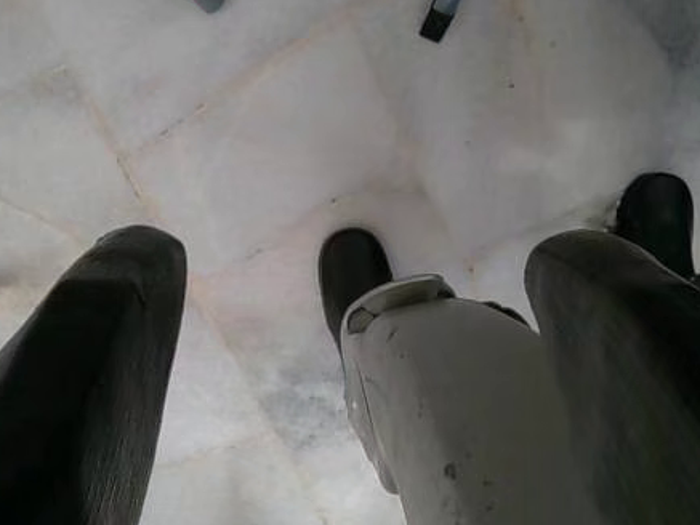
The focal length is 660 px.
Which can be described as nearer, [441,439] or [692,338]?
[692,338]

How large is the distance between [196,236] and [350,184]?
16.1 centimetres

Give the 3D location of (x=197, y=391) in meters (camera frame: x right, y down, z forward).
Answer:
(-0.156, 0.131, 0.668)

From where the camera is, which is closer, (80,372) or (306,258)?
(80,372)

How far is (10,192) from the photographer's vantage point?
62.4cm

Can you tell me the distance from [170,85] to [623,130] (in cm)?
44.5

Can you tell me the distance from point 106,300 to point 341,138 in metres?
0.572

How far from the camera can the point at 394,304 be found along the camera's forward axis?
1.203 ft

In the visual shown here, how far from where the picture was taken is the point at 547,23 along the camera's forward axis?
24.46 inches

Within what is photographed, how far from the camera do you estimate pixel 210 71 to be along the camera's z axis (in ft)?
2.002

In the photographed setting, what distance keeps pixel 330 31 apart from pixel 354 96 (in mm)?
66

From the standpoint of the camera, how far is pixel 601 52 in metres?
0.630

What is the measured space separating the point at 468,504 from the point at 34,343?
10.6 cm

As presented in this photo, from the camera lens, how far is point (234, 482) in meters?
0.686

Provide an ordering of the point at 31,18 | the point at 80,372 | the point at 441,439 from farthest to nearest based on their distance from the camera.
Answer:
the point at 31,18, the point at 441,439, the point at 80,372

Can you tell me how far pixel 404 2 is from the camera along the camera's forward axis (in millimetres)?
608

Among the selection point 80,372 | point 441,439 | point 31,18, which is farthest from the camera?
point 31,18

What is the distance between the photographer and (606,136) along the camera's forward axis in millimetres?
646

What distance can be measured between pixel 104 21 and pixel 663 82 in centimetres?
54.5

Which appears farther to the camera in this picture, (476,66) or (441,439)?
(476,66)

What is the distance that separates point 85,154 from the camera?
62.0 cm

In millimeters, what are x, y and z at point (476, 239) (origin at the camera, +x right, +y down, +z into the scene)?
(125, -24, 656)

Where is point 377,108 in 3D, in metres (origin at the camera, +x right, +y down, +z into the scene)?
(0.026, -0.151, 0.626)
